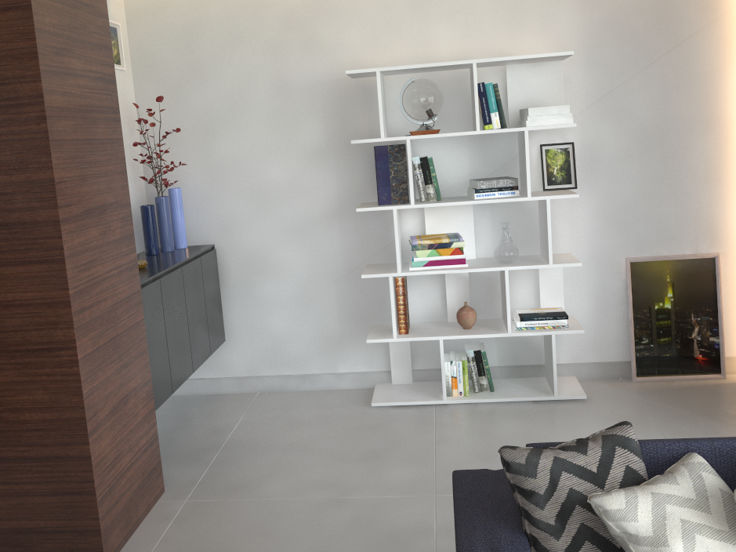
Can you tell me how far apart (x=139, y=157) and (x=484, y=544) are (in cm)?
310

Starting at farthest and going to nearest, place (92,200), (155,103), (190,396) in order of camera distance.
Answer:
(190,396), (155,103), (92,200)

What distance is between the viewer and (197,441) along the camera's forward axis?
3.61 m

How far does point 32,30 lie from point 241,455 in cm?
211

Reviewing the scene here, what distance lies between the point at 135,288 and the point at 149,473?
777mm

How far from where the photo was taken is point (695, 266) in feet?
12.6

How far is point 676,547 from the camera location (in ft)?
5.13

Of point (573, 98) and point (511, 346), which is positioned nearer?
point (573, 98)

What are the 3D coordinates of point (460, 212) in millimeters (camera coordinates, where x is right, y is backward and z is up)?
(519, -3869, 355)

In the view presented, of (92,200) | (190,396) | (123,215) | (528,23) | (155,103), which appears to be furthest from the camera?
(190,396)

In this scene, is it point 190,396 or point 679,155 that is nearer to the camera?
point 679,155

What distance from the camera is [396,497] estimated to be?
2918 millimetres

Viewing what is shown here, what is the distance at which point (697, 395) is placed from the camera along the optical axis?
145 inches

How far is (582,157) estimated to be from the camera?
378 cm

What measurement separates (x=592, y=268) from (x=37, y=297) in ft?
9.30

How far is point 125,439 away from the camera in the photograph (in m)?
2.75

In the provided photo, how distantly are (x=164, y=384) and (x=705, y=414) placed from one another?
2.61m

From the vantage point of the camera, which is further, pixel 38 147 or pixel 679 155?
pixel 679 155

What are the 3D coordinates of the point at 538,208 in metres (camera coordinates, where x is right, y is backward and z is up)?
(0.95, -3.86, 0.38)

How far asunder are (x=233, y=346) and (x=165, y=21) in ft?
6.32

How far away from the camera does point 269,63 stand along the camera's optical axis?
3830mm

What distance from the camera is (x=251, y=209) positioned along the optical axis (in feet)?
13.2

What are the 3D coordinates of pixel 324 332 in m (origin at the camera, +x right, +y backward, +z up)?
(-0.26, -4.12, -0.33)
